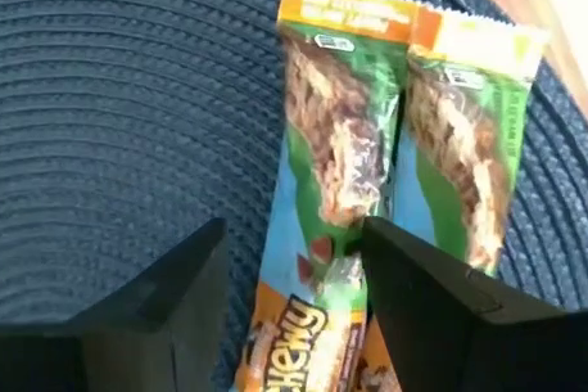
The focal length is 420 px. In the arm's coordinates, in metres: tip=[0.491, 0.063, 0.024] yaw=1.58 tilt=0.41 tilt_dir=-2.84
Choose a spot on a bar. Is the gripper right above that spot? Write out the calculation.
Bar: at (333, 188)
Where the gripper would land: (296, 231)
Error right in the picture ≈ 0.009 m
Error up in the picture ≈ 0.011 m
Picture right, in the arm's axes = (cos(yaw), sin(yaw)) = (cos(1.58), sin(1.58)) = (-0.009, 1.000)
Picture up, in the arm's axes = (-sin(yaw), cos(yaw)) = (-1.000, -0.009)
Move = error right × picture right + error up × picture up = 0.009 × (-0.009, 1.000) + 0.011 × (-1.000, -0.009) = (-0.011, 0.009) m
Goal = tip + move = (0.491, 0.063) + (-0.011, 0.009) = (0.480, 0.072) m
Distance to move = √((-0.011)² + 0.009²) = 0.014 m
Lined up (within 0.02 m)? 0.014 < 0.02, so yes
